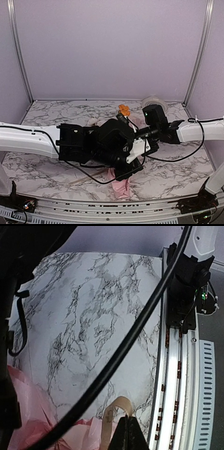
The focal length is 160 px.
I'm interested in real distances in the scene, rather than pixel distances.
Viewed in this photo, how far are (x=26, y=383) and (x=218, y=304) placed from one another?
462 mm

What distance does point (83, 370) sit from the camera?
301 mm

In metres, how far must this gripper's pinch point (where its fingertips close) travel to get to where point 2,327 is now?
0.117

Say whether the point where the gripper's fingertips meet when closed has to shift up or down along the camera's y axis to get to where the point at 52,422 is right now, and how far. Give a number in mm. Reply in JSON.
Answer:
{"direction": "down", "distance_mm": 87}

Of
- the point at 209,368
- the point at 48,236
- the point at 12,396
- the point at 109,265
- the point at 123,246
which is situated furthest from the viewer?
the point at 123,246

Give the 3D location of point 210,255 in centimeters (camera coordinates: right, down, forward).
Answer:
(16.8, -14.6, 21.0)

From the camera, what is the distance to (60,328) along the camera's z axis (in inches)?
13.63

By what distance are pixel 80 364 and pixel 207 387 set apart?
259mm

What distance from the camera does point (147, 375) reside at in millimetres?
286

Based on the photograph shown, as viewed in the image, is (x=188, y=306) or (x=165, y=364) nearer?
(x=165, y=364)

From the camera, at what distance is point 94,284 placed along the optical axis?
395 mm

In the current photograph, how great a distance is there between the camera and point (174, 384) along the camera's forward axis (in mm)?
277

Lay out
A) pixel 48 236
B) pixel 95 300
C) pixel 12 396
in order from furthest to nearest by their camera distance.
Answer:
pixel 95 300
pixel 12 396
pixel 48 236

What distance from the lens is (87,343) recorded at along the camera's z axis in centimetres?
32.4

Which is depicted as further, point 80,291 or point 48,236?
point 80,291

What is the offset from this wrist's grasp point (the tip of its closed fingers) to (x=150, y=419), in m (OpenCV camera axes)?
(0.059, 0.092, 0.162)

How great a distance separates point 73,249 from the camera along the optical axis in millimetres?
514

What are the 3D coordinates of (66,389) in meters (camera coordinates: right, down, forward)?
(-0.090, 0.099, 0.287)

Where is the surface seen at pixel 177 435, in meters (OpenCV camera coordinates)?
(0.117, 0.180, 0.233)

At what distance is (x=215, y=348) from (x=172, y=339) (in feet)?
0.348

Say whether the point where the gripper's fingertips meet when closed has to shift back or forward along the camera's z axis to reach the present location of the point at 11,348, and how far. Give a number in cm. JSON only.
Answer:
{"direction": "forward", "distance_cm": 3.2}

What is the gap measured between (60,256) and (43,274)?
9.1cm

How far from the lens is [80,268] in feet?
1.407

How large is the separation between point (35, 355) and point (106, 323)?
174 millimetres

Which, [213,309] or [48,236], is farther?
[213,309]

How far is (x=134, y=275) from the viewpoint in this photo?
398 mm

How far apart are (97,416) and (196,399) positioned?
19.0 centimetres
